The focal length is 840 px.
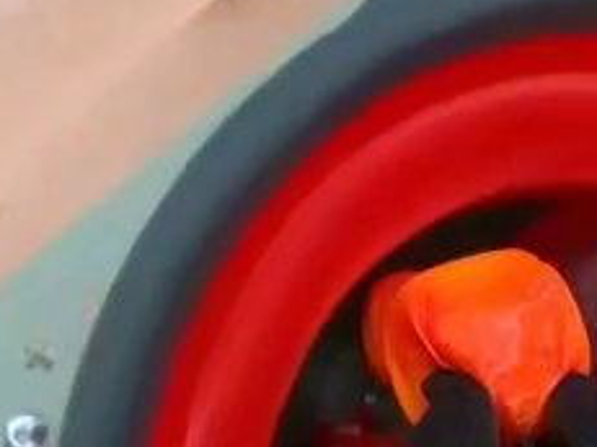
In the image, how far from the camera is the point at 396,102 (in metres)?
0.153

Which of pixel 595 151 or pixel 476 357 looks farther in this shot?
pixel 595 151

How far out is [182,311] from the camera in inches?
5.26

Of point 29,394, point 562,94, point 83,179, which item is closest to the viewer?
point 562,94

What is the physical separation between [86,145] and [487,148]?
0.229 meters

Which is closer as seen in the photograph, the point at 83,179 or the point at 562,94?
the point at 562,94

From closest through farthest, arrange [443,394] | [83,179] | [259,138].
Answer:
[443,394] → [259,138] → [83,179]

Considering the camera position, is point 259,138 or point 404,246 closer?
point 259,138

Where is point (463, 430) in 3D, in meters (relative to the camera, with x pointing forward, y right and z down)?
(0.085, 0.017, 0.022)

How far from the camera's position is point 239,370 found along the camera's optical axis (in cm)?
15.7

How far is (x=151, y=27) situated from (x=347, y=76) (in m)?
0.256

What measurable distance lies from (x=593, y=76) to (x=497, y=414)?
9.8cm

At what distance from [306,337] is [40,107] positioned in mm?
231

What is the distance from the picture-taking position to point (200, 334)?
0.468 ft

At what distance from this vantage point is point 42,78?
370 millimetres

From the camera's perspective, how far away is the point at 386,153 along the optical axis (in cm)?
16.4

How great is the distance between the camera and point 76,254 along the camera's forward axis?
0.209 meters

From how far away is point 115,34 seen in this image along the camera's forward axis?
0.375 m

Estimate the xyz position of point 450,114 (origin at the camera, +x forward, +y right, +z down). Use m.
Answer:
(0.165, 0.031, -0.022)

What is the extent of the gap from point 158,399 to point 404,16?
7.3 cm

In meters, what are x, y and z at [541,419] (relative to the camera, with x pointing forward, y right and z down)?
(0.089, 0.027, 0.022)

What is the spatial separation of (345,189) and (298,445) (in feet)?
0.200

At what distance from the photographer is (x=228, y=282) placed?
0.146m
